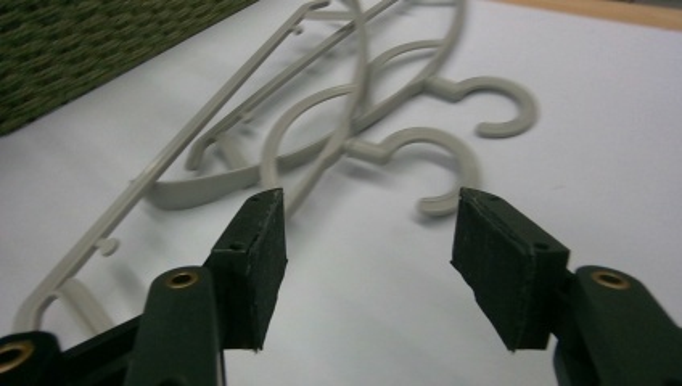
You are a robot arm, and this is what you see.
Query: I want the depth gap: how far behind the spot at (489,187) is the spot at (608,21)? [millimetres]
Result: 103 millimeters
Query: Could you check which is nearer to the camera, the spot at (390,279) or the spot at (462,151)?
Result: The spot at (390,279)
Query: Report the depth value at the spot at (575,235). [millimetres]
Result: 184 millimeters
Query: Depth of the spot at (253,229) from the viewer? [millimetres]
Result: 80 millimeters
